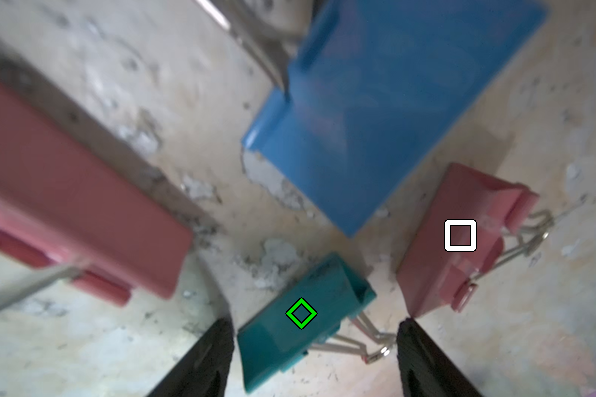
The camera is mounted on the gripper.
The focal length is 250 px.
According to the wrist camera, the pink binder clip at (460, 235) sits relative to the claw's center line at 4 centimetres up.
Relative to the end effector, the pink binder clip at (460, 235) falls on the right.
